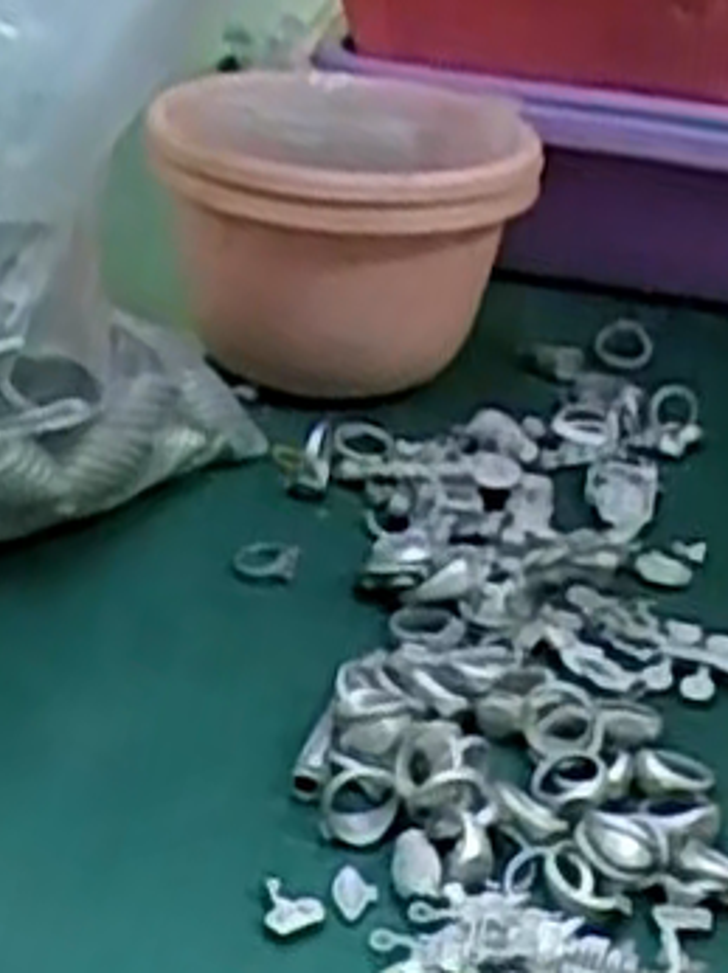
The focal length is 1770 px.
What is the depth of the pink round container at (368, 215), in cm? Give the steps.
Edges: (147, 152), (544, 152)
Actual size ≈ 15.2 cm
Apparent size = 544 - 147 = 397 px
Distance = focal length * actual size / apparent size = 1770 * 15.2 / 397 = 67.8 cm
